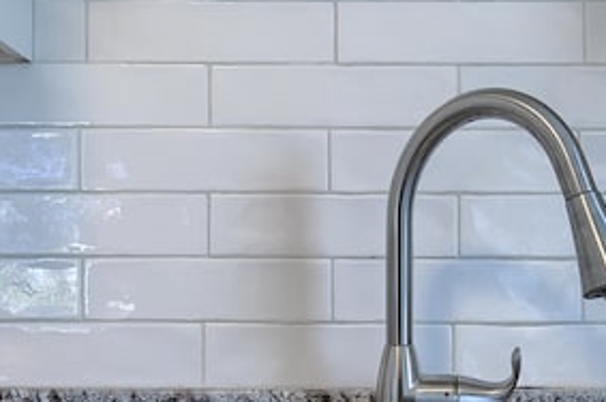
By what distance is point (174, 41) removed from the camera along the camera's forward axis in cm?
101

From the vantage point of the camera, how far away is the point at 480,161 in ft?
3.23

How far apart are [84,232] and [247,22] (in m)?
0.33

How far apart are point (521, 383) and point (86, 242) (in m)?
0.56

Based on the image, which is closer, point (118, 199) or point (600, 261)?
point (600, 261)

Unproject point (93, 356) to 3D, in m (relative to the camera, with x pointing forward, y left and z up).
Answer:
(0.96, 0.26, -0.19)

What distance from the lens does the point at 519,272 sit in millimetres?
966

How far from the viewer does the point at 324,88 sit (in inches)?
39.4

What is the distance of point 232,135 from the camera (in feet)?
3.27

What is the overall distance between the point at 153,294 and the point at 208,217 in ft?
0.39

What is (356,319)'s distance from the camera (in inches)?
37.9

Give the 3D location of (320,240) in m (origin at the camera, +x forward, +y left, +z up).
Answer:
(0.98, -0.02, -0.05)

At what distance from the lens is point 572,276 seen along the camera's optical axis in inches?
38.1

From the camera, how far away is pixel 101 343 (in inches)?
38.0

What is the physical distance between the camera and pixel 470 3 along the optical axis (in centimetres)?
101

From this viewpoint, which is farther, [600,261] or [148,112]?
[148,112]

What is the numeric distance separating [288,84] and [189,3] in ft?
0.52

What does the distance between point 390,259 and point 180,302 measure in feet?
0.92

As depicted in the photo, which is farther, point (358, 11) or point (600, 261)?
point (358, 11)

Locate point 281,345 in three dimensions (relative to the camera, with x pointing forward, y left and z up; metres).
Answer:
(0.96, 0.03, -0.18)

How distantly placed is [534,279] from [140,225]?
0.49 m
